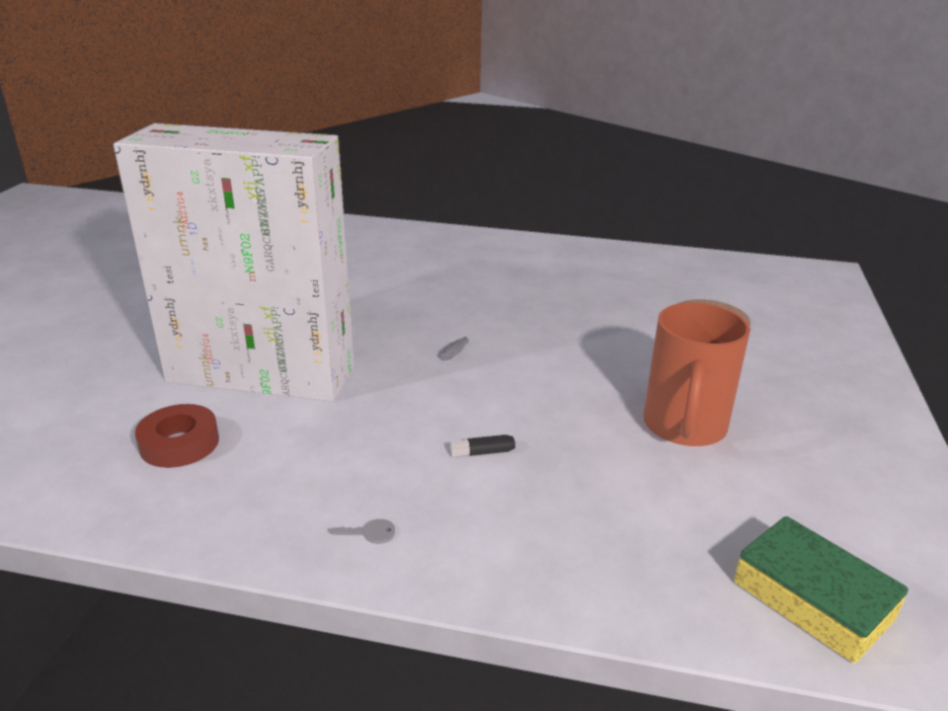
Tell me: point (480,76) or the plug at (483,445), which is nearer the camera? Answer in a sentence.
Measured from the camera, the closer of point (480,76) and the plug at (483,445) is the plug at (483,445).
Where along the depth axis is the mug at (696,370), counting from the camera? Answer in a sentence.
The mug at (696,370) lies at roughly 62.1 cm from the camera.
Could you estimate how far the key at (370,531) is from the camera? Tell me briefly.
The camera depth at the key at (370,531) is 58.0 cm.
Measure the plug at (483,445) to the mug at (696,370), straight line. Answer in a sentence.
A string stretched from the plug at (483,445) to the mug at (696,370) would measure 18.2 cm.
